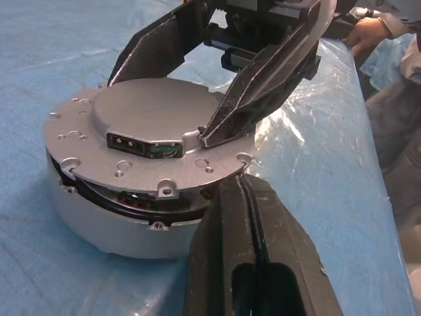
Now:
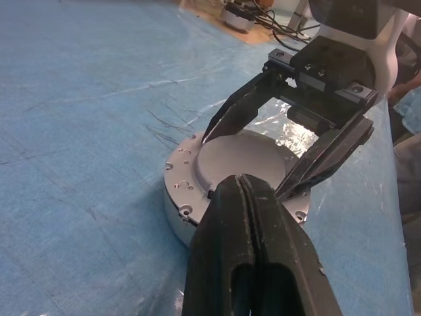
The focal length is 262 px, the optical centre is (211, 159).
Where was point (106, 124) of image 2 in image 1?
[17, 102]
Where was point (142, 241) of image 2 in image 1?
[61, 241]
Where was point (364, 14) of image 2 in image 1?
out of view
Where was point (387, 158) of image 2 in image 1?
[360, 112]
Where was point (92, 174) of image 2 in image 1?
out of view
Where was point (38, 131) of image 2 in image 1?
out of view
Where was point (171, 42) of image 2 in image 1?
[110, 10]
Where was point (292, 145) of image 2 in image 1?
hidden
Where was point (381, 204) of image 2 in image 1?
[360, 159]
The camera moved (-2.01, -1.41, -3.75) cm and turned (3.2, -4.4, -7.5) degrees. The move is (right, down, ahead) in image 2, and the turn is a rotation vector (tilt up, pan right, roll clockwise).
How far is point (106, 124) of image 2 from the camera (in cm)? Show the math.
In image 1: (17, 102)
Lens distortion: small
Without the rotation = (17, 102) rotated by (-3.2, 4.4, 7.5) degrees = (56, 98)
Disparity in x = 56 - 106 = -50 px
Pixels from centre = 56 - 211 = -155 px
Depth = (focal length × move right - pixels from centre × move ahead) / disparity = (262 × (-2.01) - (-155) × (-3.75)) / (-50) = (-526.62 - 581.25) / (-50) = -1107.87 / (-50) = 22.2 cm
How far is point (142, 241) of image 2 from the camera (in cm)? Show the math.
In image 1: (61, 241)
Lens distortion: small
Without the rotation = (61, 241) rotated by (-3.2, 4.4, 7.5) degrees = (74, 235)
Disparity in x = 74 - 142 = -68 px
Pixels from centre = 74 - 211 = -137 px
Depth = (focal length × move right - pixels from centre × move ahead) / disparity = (262 × (-2.01) - (-137) × (-3.75)) / (-68) = (-526.62 - 513.75) / (-68) = -1040.37 / (-68) = 15.3 cm
